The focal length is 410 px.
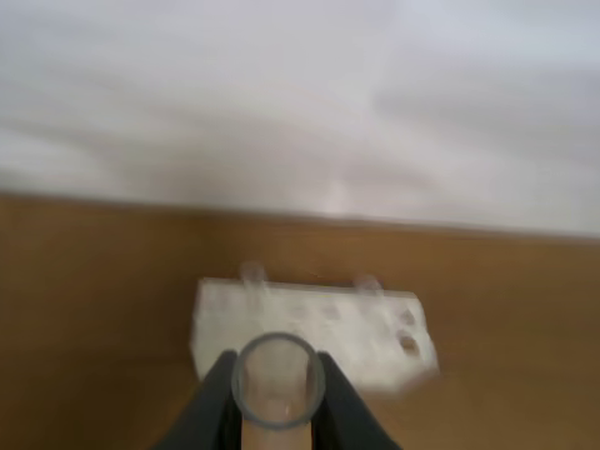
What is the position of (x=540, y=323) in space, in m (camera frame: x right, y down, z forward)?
(0.260, 0.107, 0.454)

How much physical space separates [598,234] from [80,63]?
0.613m

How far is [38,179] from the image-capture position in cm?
42.2

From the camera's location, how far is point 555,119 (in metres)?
0.379

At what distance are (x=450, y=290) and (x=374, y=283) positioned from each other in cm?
8.7

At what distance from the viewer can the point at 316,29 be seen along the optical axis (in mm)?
298

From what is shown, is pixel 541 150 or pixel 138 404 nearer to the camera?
pixel 138 404

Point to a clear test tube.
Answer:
[278, 378]

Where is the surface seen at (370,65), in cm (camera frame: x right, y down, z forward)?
(5.6, -12.6, 32.5)

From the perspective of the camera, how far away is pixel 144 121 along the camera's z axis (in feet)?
1.186

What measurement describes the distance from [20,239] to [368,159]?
37.0cm

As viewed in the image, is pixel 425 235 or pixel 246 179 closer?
pixel 246 179

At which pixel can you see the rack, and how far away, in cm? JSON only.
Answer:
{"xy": [314, 328], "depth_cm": 30.9}

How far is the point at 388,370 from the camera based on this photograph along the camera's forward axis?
31.3 centimetres

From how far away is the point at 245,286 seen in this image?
0.318 metres

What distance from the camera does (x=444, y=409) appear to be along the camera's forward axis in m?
0.383

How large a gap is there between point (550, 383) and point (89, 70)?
20.28 inches

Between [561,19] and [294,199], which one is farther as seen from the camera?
[294,199]

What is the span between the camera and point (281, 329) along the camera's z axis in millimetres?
305
